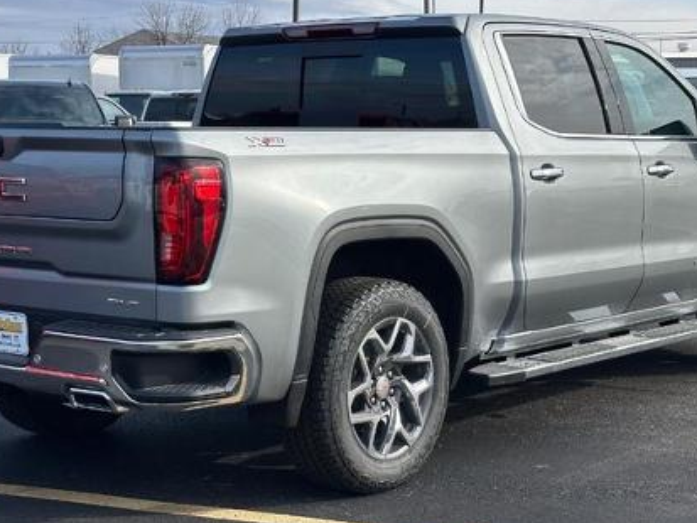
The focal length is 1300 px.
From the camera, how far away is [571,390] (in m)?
7.44

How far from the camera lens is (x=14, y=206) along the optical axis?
4.92 m

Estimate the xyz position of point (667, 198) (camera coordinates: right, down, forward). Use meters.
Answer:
(1.67, -0.33, 6.83)

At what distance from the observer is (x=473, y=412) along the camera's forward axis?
6.91m

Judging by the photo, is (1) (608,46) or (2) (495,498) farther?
(1) (608,46)

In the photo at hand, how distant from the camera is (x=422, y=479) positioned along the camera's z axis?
5642mm

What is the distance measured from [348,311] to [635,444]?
1.92 metres

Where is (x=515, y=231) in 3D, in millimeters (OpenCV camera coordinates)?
(751, -133, 5866)

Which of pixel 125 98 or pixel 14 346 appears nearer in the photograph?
pixel 14 346

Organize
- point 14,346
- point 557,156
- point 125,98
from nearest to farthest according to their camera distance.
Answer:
point 14,346 → point 557,156 → point 125,98

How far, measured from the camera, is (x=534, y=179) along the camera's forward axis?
5939mm

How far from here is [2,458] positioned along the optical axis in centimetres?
602

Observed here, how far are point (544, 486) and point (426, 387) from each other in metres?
0.66

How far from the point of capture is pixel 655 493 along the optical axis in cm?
545

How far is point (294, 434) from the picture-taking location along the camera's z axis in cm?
515

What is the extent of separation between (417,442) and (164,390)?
1.32m

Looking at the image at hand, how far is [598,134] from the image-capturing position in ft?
21.2

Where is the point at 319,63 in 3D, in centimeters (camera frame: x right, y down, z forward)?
(-14, -99, 651)

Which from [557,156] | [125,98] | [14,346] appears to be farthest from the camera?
[125,98]

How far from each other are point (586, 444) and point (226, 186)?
2548mm

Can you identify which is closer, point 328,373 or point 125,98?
point 328,373

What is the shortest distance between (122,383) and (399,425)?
132 centimetres

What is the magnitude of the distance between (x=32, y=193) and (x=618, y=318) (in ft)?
10.4
